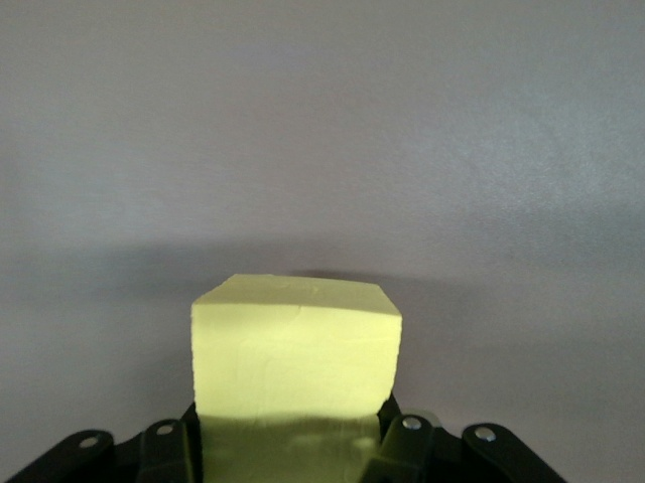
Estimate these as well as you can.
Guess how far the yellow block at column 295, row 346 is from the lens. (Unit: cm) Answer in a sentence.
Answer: Measured from the camera, the yellow block at column 295, row 346 is 11.3 cm away.
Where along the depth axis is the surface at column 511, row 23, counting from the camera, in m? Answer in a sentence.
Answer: In camera coordinates, the surface at column 511, row 23 has a depth of 0.187 m.
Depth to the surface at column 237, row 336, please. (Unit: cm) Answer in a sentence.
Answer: The distance from the camera to the surface at column 237, row 336 is 11.2 cm.
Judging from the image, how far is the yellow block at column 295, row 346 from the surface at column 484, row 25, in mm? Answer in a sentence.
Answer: Going straight from the yellow block at column 295, row 346 to the surface at column 484, row 25 covers 178 mm.
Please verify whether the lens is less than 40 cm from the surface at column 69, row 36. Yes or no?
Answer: yes
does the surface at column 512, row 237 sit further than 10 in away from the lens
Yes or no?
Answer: no
